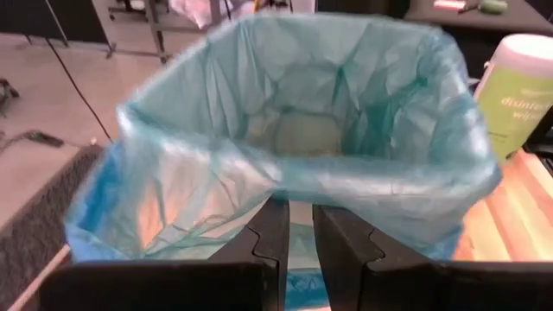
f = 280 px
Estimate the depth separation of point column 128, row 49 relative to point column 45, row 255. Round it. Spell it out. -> Two hundred thirty-five centimetres.
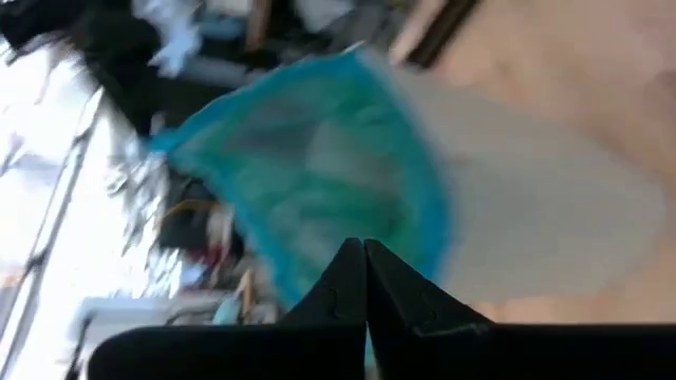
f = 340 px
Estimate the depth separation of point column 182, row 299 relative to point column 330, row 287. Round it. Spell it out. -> Two hundred sixty-six centimetres.
